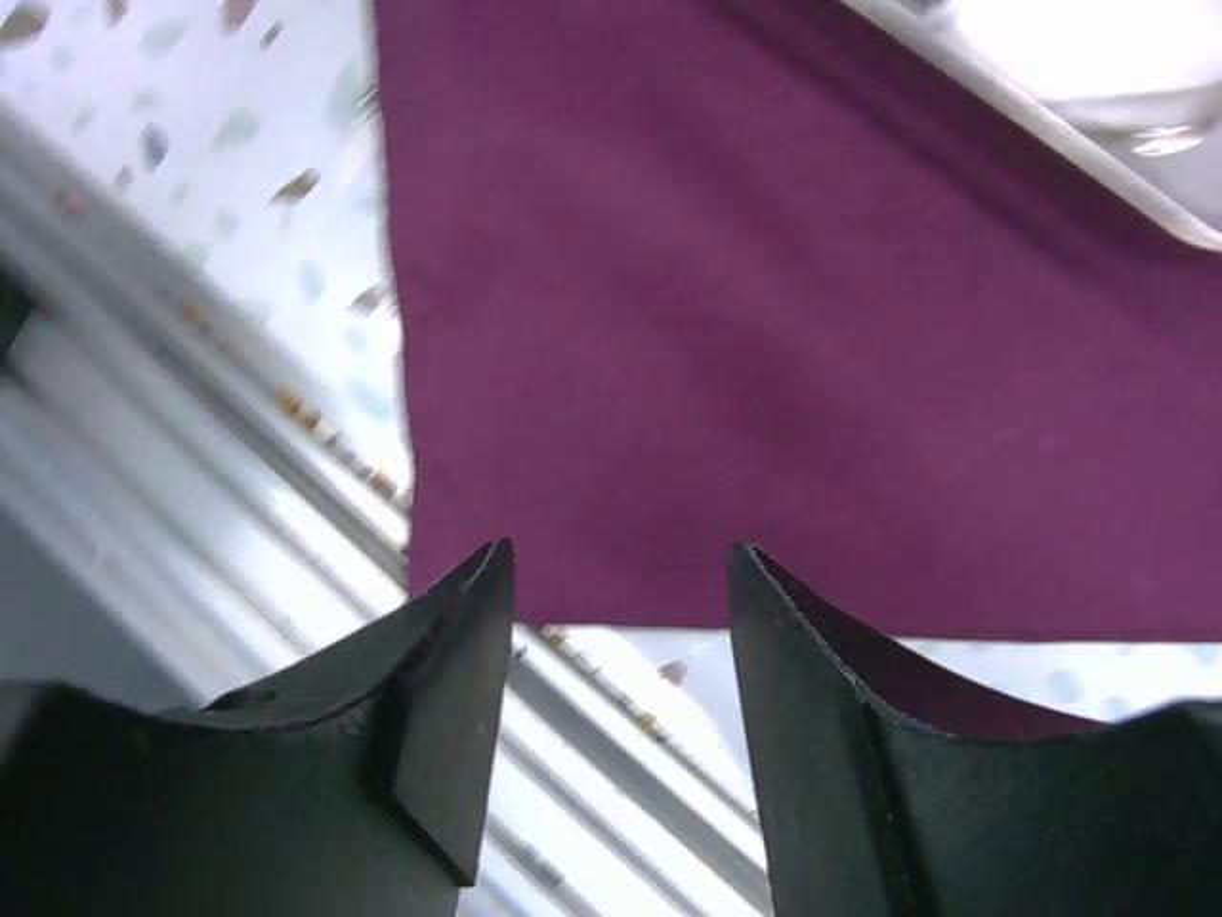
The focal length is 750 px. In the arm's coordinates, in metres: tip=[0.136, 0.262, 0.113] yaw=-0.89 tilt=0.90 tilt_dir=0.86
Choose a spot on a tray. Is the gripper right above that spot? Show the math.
Tray: pixel (1083, 71)
Going straight down, the gripper lands at: (691, 527)
Offset right in the picture ≈ 0.110 m
Offset up in the picture ≈ 0.125 m
Picture right, in the arm's axes = (cos(yaw), sin(yaw)) = (cos(-0.89), sin(-0.89)) = (0.629, -0.777)
Picture up, in the arm's axes = (-sin(yaw), cos(yaw)) = (0.777, 0.629)
Move = offset right × picture right + offset up × picture up = 0.110 × (0.629, -0.777) + 0.125 × (0.777, 0.629) = (0.166, -0.007) m
Target = tip + move = (0.136, 0.262) + (0.166, -0.007) = (0.302, 0.255) m
Distance to move = √(0.166² + (-0.007)²) = 0.166 m
Lined up (within 0.02 m)? 0.166 ≥ 0.02, so no
